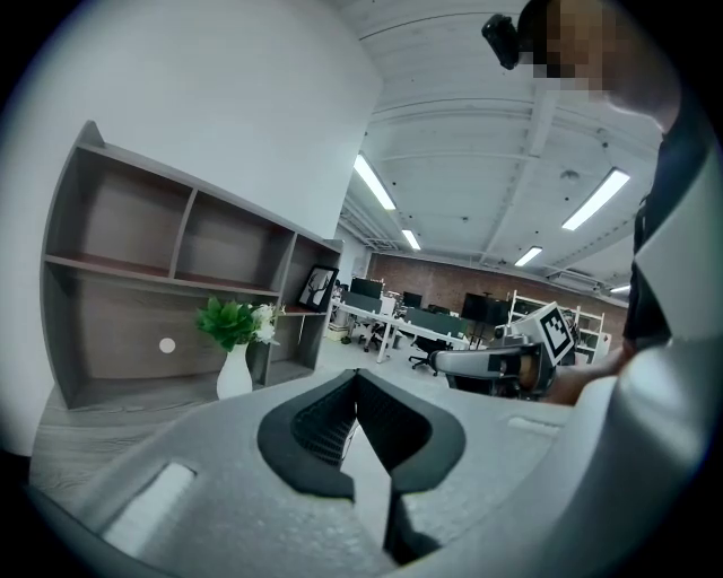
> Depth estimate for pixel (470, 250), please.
3.92 m
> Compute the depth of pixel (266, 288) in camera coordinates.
0.53 m
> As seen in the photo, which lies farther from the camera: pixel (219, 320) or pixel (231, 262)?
pixel (231, 262)
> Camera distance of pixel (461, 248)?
4.03 m
